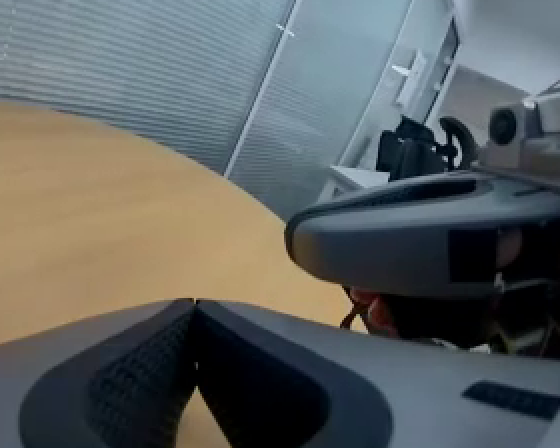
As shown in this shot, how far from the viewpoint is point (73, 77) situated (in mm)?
597

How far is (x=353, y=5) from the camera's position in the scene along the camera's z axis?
124.6cm

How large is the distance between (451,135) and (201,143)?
2.705 feet

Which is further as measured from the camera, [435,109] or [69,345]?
[435,109]

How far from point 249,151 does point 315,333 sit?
1.293 meters

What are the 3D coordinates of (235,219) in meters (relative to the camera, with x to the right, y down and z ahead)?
(-0.084, -0.008, 0.580)

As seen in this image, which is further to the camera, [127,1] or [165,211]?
[127,1]

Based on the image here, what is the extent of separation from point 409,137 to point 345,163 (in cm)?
47.9

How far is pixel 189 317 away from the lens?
0.102 metres

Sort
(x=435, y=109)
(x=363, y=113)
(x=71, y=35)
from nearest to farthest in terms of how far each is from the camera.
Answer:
(x=71, y=35), (x=363, y=113), (x=435, y=109)

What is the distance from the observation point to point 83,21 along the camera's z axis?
0.525 meters

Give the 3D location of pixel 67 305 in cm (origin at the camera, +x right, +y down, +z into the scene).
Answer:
(-20.0, 9.0, 25.0)

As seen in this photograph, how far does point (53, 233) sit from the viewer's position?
1.005ft

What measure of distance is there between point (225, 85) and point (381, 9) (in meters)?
1.118

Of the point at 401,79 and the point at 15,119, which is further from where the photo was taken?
the point at 401,79

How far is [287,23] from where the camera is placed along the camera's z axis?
1022 mm

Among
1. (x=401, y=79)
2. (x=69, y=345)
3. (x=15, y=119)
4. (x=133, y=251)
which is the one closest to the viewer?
(x=69, y=345)

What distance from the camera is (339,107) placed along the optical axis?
1673 mm

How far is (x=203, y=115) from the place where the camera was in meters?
1.013

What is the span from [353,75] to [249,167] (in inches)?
32.28

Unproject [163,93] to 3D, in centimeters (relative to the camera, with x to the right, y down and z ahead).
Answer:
(-35.7, -40.9, 83.5)

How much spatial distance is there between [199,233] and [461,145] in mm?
635

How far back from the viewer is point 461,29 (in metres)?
2.669
